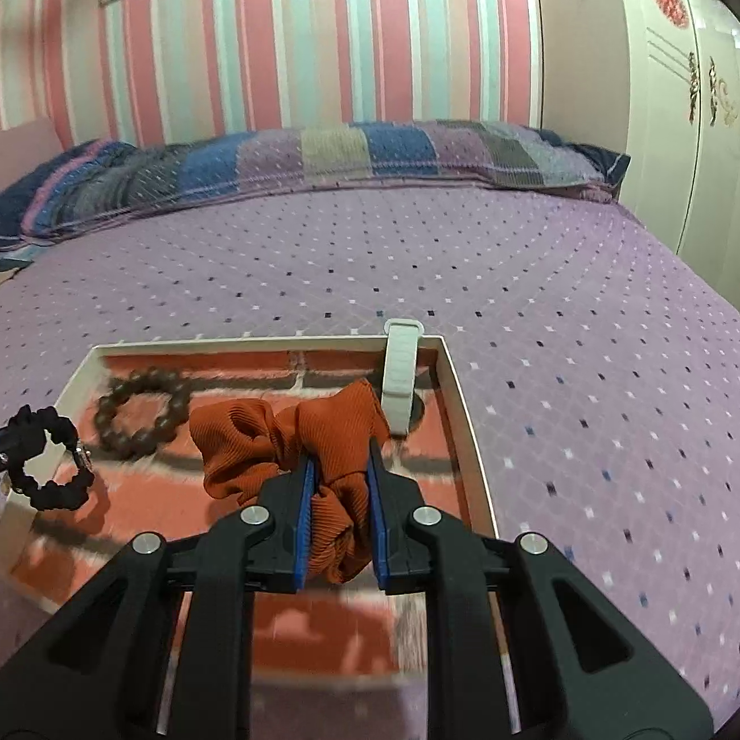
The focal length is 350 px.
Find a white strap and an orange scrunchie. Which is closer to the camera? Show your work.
White strap: pixel (402, 370), depth: about 23.3 cm
Orange scrunchie: pixel (279, 444), depth: about 12.1 cm
Compare the depths: 12.1 < 23.3
Closer to the camera: orange scrunchie
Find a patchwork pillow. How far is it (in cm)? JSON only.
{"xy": [279, 154], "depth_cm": 75.0}
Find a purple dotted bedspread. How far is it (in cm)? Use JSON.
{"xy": [592, 342], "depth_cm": 30.5}
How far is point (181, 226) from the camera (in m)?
0.68
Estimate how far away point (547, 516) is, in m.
0.18
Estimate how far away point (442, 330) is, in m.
0.34
